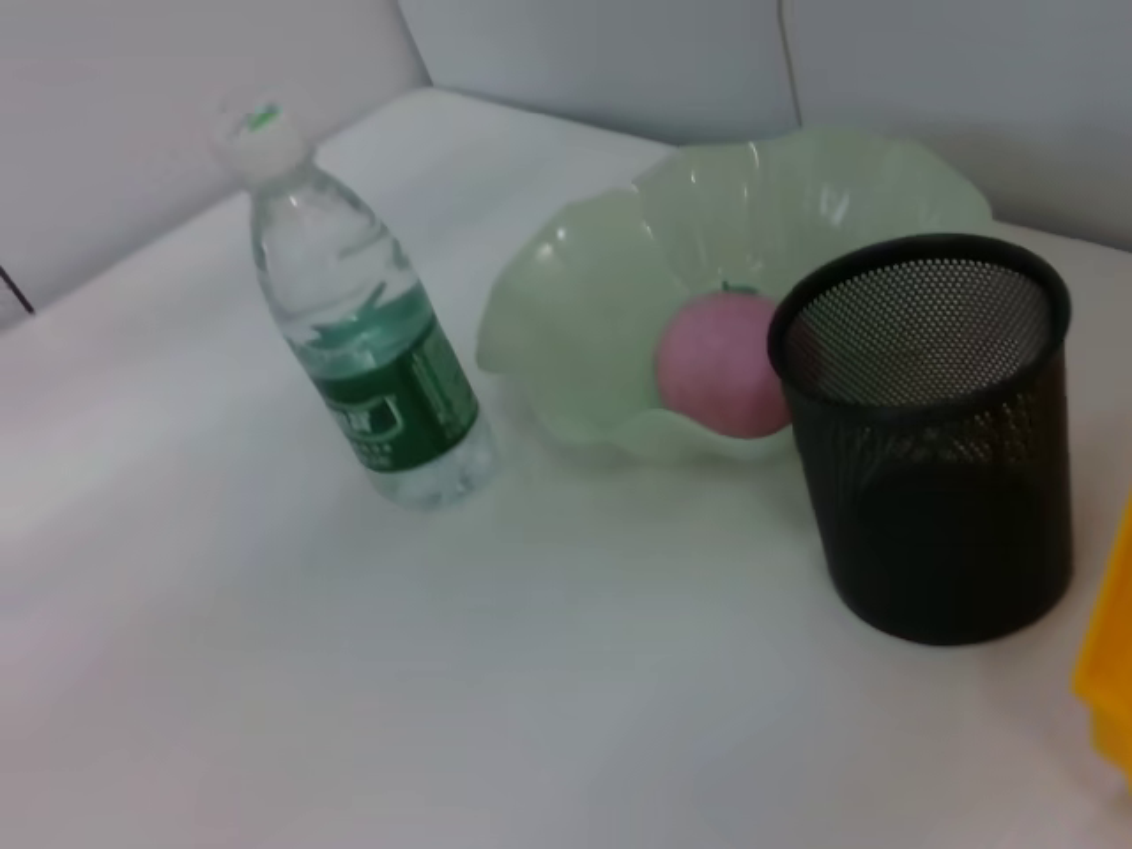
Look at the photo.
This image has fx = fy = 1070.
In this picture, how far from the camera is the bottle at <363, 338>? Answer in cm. 41.8 cm
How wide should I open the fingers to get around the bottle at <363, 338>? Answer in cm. 5.7 cm
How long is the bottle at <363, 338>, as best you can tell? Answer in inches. 7.0 in
